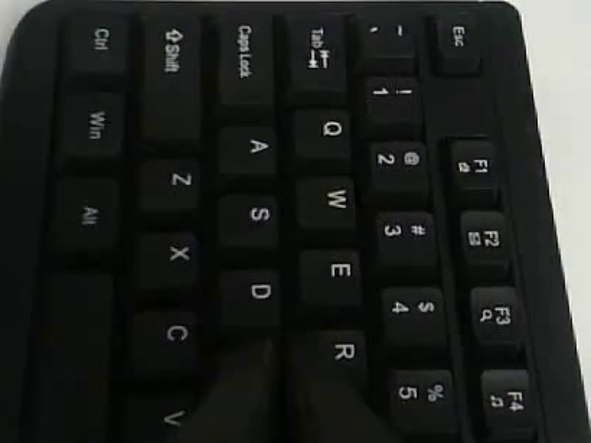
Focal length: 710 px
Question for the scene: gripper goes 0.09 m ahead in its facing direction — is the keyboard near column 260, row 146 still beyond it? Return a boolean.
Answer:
false
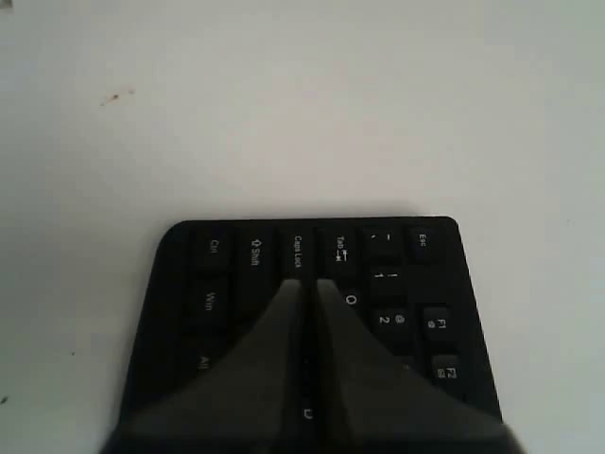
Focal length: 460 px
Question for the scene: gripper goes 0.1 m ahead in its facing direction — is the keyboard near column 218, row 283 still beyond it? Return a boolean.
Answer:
false
